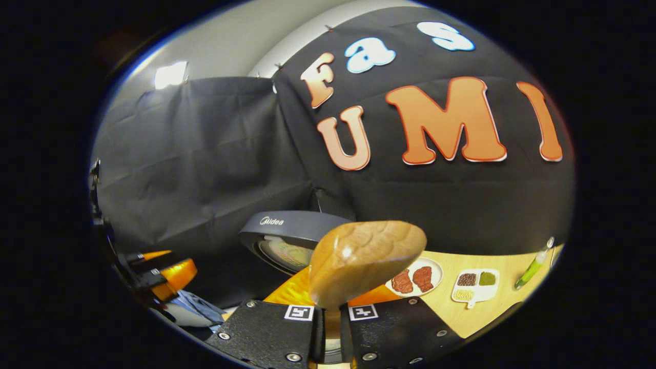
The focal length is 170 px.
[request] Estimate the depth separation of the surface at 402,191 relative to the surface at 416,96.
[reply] 171 millimetres
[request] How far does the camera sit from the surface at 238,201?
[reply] 711 millimetres
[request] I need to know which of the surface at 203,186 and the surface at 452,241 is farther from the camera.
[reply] The surface at 203,186
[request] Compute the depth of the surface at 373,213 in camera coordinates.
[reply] 687 millimetres
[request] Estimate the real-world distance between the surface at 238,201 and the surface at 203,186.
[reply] 195 millimetres
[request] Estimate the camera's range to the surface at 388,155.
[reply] 551 millimetres
